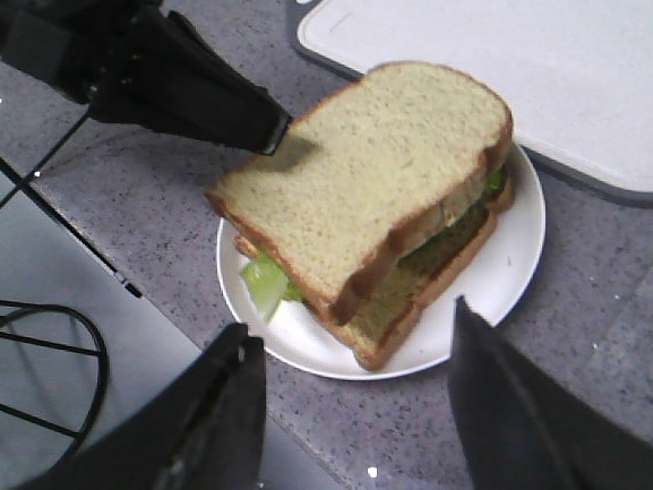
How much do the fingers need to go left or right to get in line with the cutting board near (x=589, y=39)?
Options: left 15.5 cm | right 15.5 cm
right 15.5 cm
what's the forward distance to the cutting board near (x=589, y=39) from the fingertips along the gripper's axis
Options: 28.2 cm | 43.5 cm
28.2 cm
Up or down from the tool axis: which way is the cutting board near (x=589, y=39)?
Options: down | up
up
